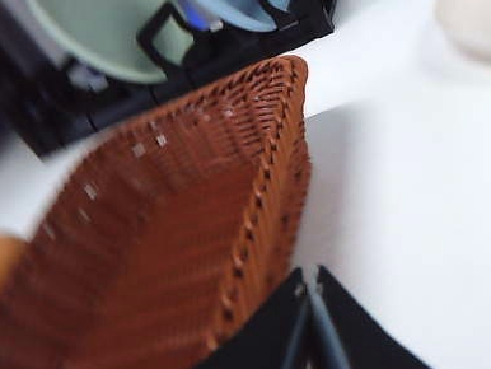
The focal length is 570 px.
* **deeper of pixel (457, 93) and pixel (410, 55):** pixel (410, 55)
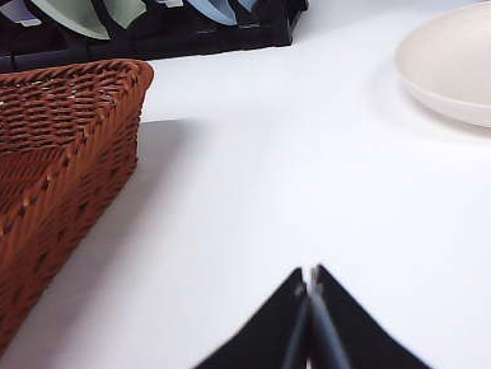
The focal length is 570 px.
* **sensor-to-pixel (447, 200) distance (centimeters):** 31.1
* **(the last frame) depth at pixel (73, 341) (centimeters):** 29.4
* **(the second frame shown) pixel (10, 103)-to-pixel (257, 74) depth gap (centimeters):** 7.9
